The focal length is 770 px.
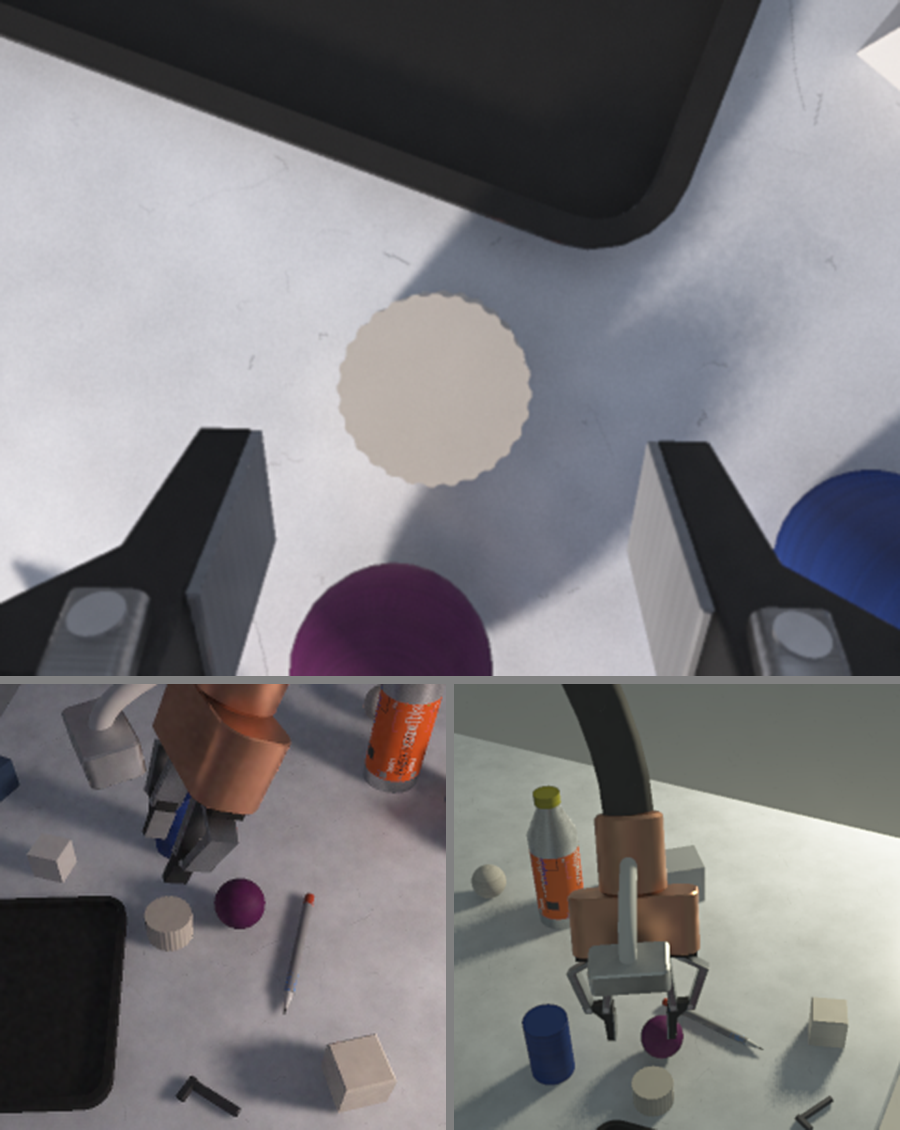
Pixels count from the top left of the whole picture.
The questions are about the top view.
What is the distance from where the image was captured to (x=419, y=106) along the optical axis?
0.557 ft

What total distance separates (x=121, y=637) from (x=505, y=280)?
12.6 centimetres

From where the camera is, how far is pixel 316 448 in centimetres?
18.1

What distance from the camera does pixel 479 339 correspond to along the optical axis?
5.95 inches

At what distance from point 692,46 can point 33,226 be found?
6.09 inches

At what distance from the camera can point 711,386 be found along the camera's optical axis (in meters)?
0.17

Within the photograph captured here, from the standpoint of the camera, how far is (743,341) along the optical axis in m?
0.17

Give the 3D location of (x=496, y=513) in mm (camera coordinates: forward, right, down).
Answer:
(180, 11, 41)

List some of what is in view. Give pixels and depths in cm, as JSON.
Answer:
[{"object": "ball", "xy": [393, 628], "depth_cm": 14.6}, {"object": "cap", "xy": [434, 389], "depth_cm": 15.2}]

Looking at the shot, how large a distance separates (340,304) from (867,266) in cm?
11.9

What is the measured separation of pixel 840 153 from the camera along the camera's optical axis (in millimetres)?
169

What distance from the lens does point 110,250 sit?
0.587 ft

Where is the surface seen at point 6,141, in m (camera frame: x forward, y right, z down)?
(0.178, -0.103, -0.045)

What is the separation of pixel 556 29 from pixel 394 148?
0.04 m

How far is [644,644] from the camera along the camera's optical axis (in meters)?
0.18
